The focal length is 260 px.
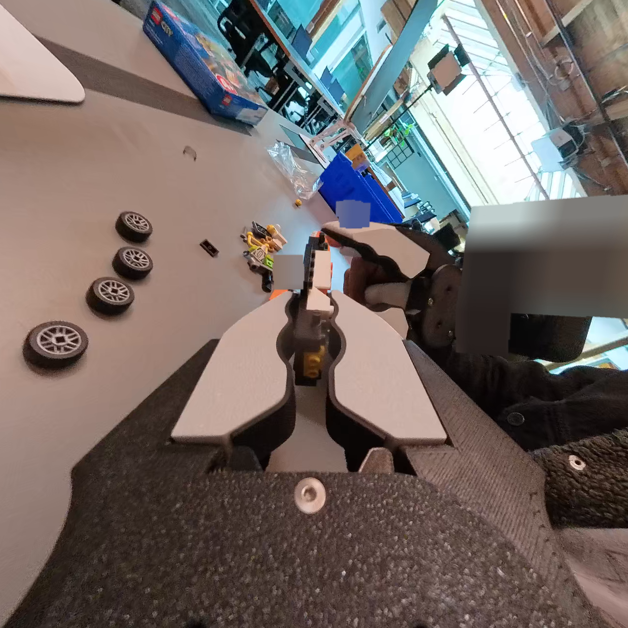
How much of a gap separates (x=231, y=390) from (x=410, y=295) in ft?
0.622

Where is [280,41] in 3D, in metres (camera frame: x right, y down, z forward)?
(-0.296, -2.383, 2.303)

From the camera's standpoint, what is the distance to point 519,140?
187.66 inches

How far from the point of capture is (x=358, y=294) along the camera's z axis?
10.14 inches

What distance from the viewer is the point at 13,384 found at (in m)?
0.108

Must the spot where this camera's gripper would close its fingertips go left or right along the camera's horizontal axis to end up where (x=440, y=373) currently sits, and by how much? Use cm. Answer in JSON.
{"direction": "right", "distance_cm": 4.0}

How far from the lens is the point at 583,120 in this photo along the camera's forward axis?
3694 millimetres

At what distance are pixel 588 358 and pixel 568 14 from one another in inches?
192.51

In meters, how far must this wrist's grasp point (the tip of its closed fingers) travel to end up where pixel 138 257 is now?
0.120

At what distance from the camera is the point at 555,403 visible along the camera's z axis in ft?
0.987

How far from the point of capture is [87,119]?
214mm

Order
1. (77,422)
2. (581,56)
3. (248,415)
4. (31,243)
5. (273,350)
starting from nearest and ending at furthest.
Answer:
(248,415) → (273,350) → (77,422) → (31,243) → (581,56)

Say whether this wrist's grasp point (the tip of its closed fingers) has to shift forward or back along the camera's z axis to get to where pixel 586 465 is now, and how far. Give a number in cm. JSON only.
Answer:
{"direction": "forward", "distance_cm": 10.0}

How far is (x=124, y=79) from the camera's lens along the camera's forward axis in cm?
28.2

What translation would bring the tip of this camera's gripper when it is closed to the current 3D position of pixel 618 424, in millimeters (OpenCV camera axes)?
(302, 119, 118)

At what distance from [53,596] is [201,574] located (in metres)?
0.023

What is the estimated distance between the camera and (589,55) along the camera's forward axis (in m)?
3.322

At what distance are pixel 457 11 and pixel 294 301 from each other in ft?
23.957

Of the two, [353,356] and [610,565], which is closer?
[353,356]

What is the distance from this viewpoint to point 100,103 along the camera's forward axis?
0.235m

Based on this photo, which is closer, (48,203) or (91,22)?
(48,203)

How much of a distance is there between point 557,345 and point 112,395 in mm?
248

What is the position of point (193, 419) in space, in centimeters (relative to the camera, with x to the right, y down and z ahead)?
(-3.0, 2.6, 6.6)

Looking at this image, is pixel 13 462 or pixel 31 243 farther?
pixel 31 243

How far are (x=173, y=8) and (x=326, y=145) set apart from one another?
3.791 meters

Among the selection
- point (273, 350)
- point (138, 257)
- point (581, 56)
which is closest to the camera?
point (273, 350)

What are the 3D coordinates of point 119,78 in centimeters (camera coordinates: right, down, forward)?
(-20.6, -24.9, 27.8)
